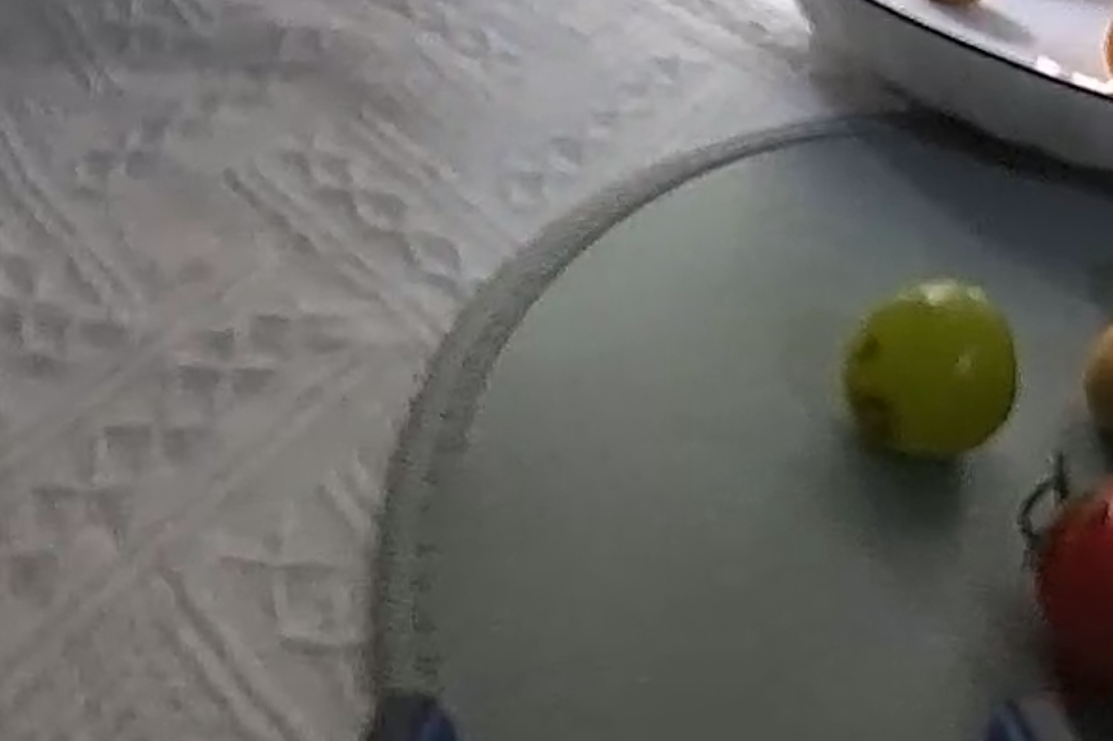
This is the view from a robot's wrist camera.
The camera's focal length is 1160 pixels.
Suppose the white plate @ (1048, 8) gets flicked horizontally so it crosses the whole picture before leaving. Does it go right or left?
Options: right | left
left
After a pan to centre the green fruit @ (931, 373) that stops halfway, on which side of centre does the green fruit @ (931, 373) remain, right or left?
Options: left | right
right
